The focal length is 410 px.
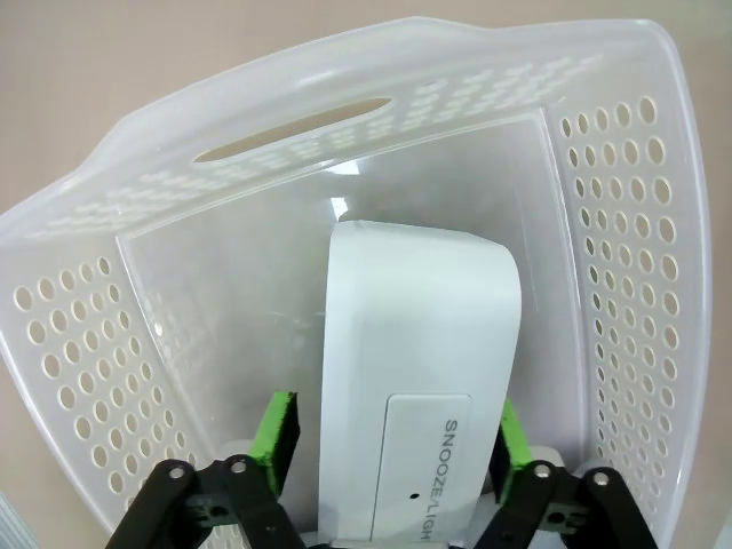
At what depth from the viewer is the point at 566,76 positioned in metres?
0.109

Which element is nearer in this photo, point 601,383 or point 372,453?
point 372,453

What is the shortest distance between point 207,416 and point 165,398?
0.075 feet

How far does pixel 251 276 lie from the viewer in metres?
0.164

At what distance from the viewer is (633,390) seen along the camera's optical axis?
135 millimetres

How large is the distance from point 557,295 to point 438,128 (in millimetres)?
87

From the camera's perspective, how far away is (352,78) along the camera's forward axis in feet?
0.278

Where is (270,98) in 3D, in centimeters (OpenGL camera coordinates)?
(-2.1, 4.1, -8.4)

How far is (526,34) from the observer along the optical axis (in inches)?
3.16

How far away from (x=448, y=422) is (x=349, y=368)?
3.1 centimetres

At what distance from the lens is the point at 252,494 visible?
0.087 m

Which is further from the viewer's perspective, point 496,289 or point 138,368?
point 138,368

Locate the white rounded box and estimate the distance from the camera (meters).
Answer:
(418, 344), 0.096 meters

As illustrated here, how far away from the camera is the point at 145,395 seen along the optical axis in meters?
0.155

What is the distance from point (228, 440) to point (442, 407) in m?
0.126

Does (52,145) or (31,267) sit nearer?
(31,267)

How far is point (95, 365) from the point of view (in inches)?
5.10

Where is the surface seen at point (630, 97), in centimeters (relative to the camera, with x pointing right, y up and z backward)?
(7.8, 5.4, -9.6)

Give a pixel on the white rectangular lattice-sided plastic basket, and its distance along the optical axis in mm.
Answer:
(618,206), 123 mm
